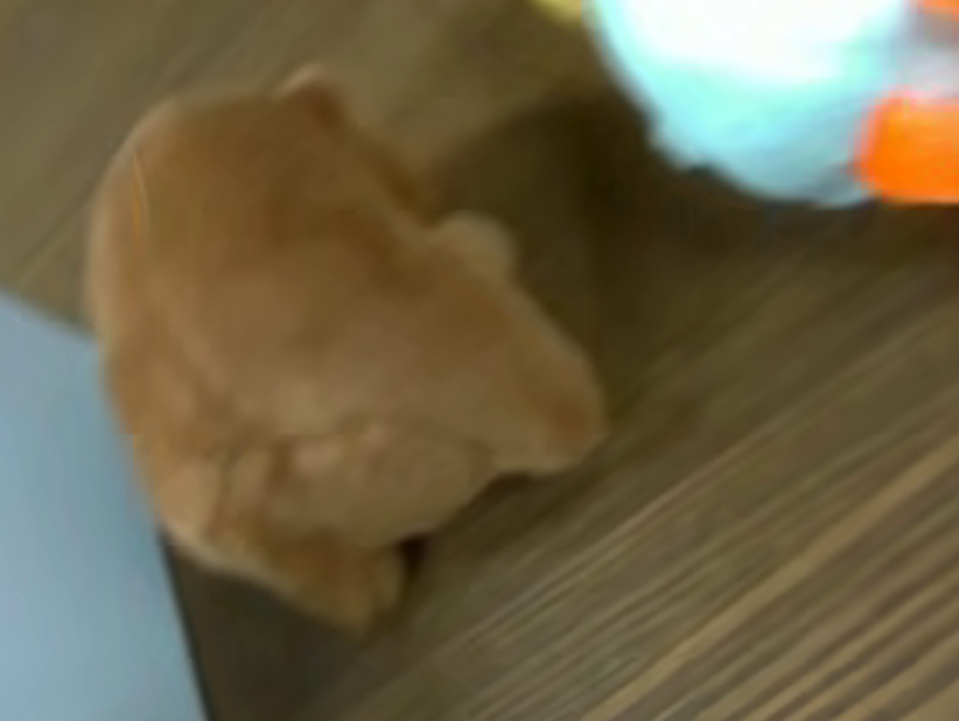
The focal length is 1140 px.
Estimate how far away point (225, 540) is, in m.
0.21
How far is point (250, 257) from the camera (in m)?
0.20
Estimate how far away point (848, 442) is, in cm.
19.6
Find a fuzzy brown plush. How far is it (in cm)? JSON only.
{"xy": [344, 372], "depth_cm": 19.5}
